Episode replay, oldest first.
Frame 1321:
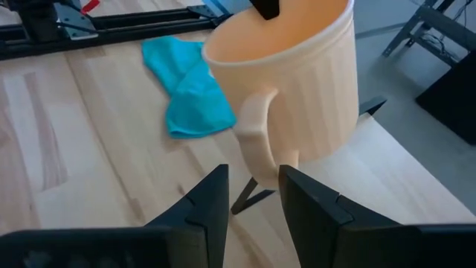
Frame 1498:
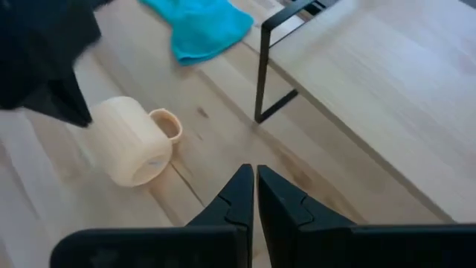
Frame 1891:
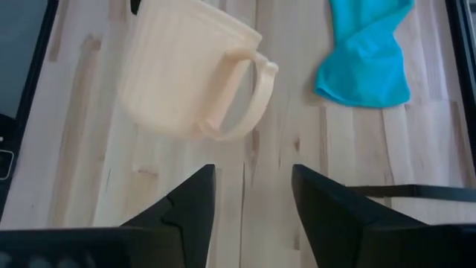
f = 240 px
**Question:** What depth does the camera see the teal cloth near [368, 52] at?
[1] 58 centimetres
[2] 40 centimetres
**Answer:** 2

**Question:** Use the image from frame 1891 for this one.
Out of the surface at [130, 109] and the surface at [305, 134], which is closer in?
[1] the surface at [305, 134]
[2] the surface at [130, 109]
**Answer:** 2

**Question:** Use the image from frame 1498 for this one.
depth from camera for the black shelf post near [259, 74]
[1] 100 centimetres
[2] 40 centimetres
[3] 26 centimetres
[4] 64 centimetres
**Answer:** 3

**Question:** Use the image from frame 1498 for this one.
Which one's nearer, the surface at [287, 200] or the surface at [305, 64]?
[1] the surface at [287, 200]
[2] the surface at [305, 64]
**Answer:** 1

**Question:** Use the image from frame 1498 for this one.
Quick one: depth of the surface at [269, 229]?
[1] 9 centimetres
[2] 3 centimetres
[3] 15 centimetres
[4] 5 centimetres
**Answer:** 1

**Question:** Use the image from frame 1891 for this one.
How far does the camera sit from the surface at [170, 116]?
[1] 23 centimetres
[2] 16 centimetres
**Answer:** 2

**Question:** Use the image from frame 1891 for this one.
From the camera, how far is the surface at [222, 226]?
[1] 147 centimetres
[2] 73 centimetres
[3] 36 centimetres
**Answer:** 3

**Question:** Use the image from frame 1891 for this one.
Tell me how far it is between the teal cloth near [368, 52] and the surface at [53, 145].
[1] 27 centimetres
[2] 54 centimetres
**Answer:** 2

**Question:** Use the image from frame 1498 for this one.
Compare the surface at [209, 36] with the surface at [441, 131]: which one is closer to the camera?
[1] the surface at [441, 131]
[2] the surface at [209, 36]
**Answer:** 1

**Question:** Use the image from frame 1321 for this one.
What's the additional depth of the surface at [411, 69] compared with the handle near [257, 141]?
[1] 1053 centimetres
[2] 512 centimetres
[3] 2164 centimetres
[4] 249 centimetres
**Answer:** 4

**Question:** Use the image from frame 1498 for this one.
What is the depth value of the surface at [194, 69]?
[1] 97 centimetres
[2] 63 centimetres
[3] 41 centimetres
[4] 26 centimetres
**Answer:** 3

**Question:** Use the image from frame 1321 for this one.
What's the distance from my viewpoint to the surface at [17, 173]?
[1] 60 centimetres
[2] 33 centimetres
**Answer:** 2

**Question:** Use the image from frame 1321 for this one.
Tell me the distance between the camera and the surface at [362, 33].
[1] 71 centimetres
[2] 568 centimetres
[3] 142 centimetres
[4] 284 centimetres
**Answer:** 4

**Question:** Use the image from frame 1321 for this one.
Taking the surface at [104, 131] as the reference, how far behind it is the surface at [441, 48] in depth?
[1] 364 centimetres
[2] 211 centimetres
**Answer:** 2

